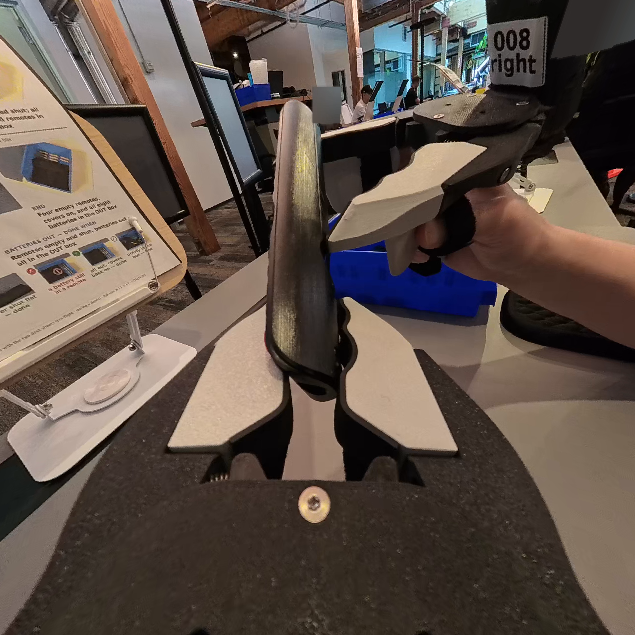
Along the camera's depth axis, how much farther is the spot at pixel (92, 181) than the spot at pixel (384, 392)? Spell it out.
Two hundred thirty-nine millimetres.
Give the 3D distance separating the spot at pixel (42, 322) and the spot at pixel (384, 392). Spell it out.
Three hundred fifty-four millimetres.
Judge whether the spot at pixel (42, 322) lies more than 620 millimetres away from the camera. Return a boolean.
False
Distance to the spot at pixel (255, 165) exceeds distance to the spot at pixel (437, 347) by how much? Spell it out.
Six hundred forty-two millimetres.
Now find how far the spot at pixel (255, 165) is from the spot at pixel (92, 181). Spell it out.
Seven hundred eighty-nine millimetres.
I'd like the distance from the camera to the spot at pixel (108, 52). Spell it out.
Two thousand sixty-eight millimetres.
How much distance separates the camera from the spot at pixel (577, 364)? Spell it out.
Two hundred ninety-three millimetres.
